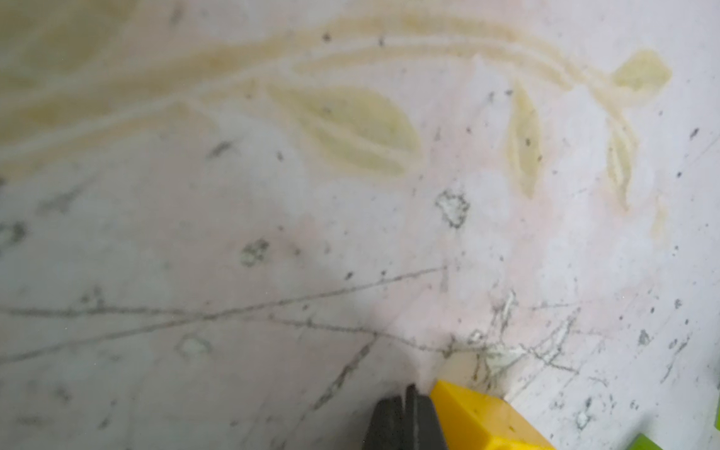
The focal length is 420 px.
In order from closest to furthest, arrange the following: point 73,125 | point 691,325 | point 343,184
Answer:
point 73,125 → point 343,184 → point 691,325

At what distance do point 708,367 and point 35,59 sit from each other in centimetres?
28.6

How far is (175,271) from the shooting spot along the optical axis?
67 mm

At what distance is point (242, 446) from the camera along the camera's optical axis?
0.084 metres

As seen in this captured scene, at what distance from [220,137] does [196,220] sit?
1.2cm

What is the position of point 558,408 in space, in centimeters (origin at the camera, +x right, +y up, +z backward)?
(6.7, -5.7, -14.0)

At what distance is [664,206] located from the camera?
0.442ft

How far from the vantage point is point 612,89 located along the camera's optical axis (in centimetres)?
10.2

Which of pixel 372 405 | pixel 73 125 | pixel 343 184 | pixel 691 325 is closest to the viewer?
pixel 73 125

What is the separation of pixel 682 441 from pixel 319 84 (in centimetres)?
27.3

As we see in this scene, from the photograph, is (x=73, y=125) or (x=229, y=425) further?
(x=229, y=425)

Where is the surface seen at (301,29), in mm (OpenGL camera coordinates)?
(-9, 28, -63)

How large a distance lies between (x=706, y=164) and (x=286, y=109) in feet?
0.512

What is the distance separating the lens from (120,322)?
6.6 cm

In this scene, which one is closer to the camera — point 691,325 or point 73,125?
point 73,125

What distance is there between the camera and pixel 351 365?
90mm

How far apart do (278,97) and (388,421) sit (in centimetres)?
6.2

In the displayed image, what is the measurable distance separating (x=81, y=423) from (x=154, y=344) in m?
0.014

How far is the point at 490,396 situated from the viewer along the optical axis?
11.8 cm

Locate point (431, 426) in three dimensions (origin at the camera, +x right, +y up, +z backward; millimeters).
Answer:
(14, -37, -86)

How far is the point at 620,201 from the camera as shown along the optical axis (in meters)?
0.120

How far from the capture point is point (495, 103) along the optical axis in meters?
0.085
